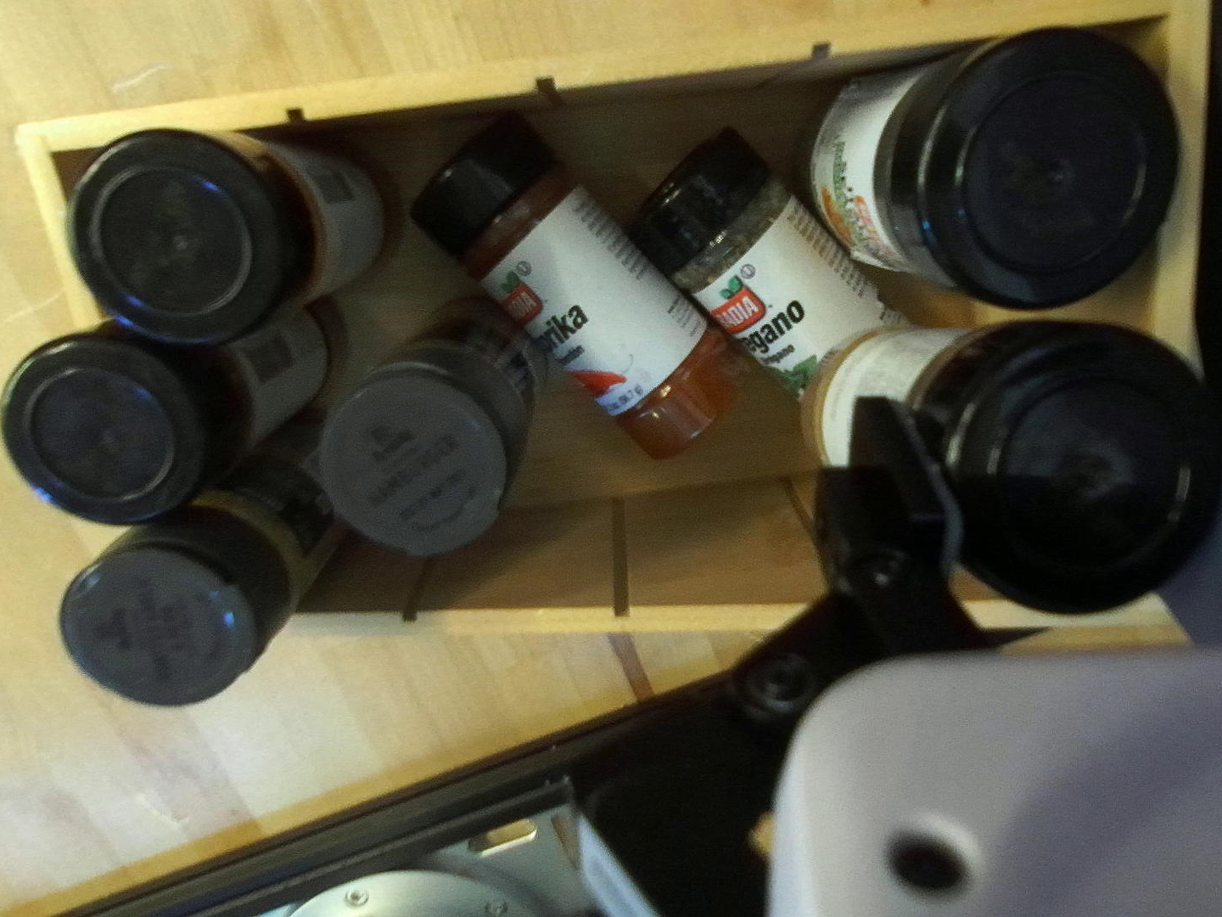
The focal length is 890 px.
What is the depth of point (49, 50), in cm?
27.5
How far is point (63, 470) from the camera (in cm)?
19.5
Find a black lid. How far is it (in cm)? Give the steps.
Location: (190, 224)
Edge pixels: (139, 330), (234, 150)
Apparent size = √((234 − 139)² + (330 − 150)²) = 204 px
Actual size ≈ 4.3 cm
Depth = focal length × actual size / apparent size = 890 × 4.3 / 204 = 18.8 cm
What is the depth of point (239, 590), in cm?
20.4
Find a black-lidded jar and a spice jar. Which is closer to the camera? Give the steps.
Black-lidded jar: pixel (133, 412), depth ≈ 19.2 cm
Spice jar: pixel (507, 211), depth ≈ 25.1 cm
Depths: 19.2 < 25.1
Closer: black-lidded jar
